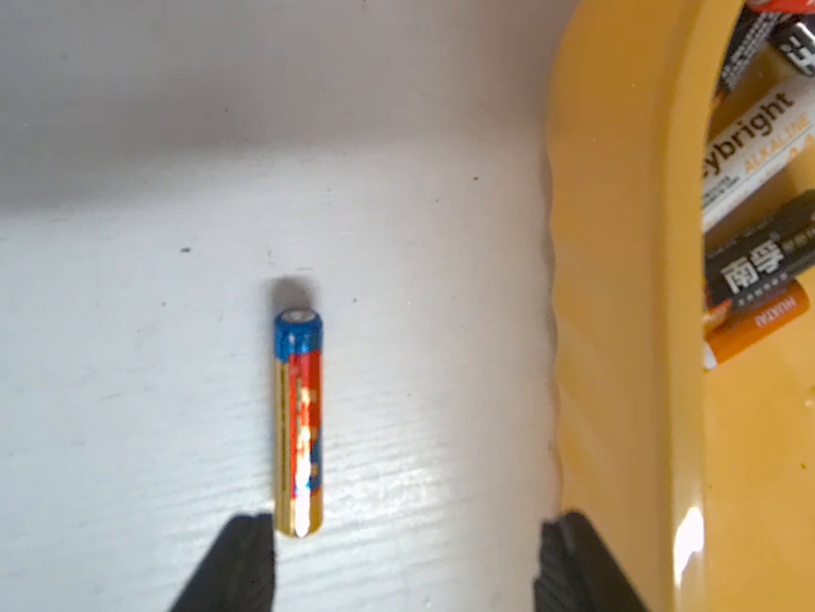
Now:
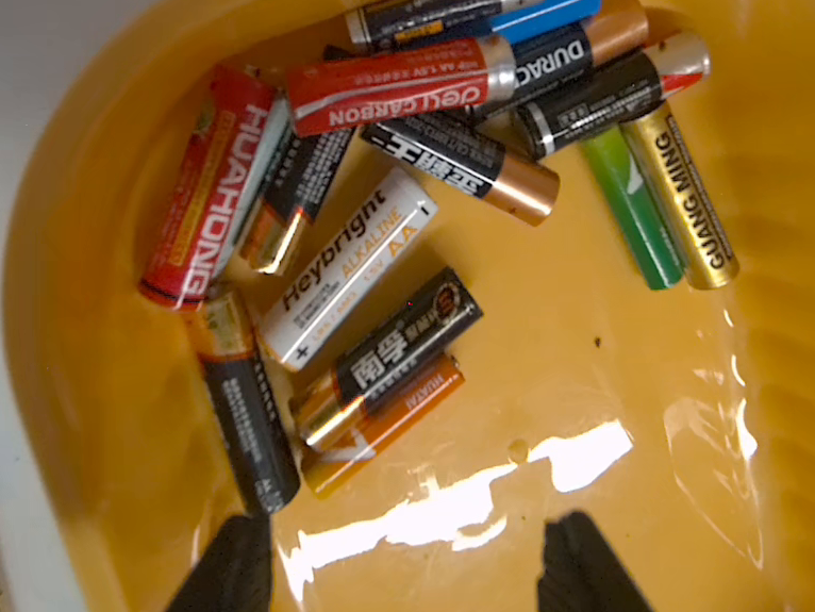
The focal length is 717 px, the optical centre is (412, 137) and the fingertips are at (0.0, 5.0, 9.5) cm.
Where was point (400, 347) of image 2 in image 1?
[775, 259]
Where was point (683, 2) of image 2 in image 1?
out of view
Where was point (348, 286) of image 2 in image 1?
[746, 184]
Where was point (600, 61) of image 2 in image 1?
out of view
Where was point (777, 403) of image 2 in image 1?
out of view
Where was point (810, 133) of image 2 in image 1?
out of view
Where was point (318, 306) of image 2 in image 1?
[716, 196]
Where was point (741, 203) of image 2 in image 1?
out of view
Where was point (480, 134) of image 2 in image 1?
out of view
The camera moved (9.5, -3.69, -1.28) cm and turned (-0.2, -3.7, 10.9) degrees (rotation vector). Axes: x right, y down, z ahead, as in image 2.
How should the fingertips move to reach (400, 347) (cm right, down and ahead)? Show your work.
In image 1: (775, 259)
Lens distortion: small
With the camera's turn undone = (775, 259) rotated by (0.2, 3.7, -10.9) degrees = (852, 183)
Shift in x = 852 - 400 = 452 px
Pixels from centre = 852 - 412 = 440 px
Depth = (focal length × move right - pixels from centre × move ahead) / shift = (717 × 9.5 - 440 × (-1.28)) / 452 = (6811.5 - (-563.2)) / 452 = 7374.7 / 452 = 16.3 cm
Right of the camera ≈ -0.3 cm
Down from the camera ≈ 4.5 cm
Offset = (right, down, depth) - fingertips = (-0.3, 4.5, 16.3) - (0.0, 5.0, 9.5) = (-0.3, -0.5, 6.8) cm
Between the fingers? no
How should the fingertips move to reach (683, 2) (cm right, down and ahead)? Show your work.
In image 1: out of view, so can't triangulate
Depth by eye ≈ 17.2 cm
Right of the camera ≈ 6.5 cm
Down from the camera ≈ -3.0 cm
Offset = (right, down, depth) - fingertips = (6.5, -3.0, 17.2) - (0.0, 5.0, 9.5) = (6.5, -8.0, 7.7) cm
Between the fingers? no
